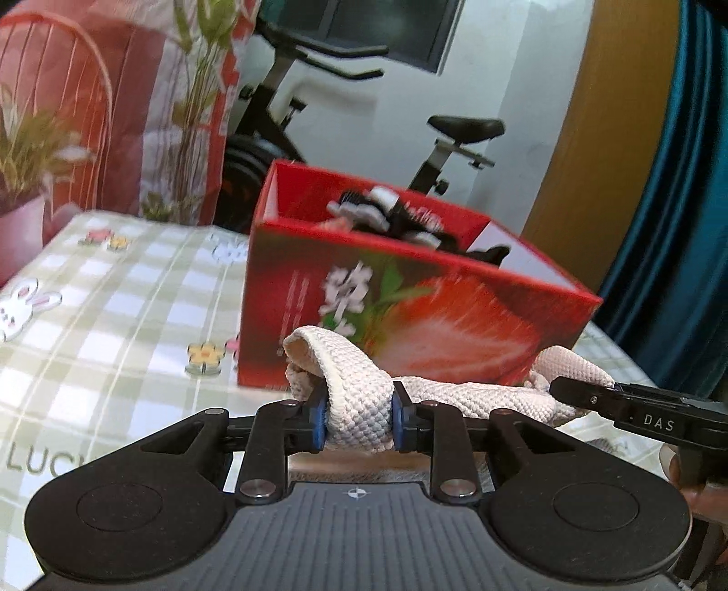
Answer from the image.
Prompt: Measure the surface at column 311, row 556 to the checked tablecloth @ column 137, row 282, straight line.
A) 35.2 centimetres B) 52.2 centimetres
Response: A) 35.2 centimetres

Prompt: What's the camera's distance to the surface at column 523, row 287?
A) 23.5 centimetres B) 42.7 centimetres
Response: A) 23.5 centimetres

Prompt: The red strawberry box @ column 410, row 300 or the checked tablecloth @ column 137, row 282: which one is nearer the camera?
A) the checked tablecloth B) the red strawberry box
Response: B) the red strawberry box

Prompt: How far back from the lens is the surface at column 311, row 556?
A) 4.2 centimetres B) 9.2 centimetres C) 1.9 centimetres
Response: A) 4.2 centimetres

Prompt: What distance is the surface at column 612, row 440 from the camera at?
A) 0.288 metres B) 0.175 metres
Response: A) 0.288 metres

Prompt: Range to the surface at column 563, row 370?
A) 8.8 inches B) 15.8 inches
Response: A) 8.8 inches

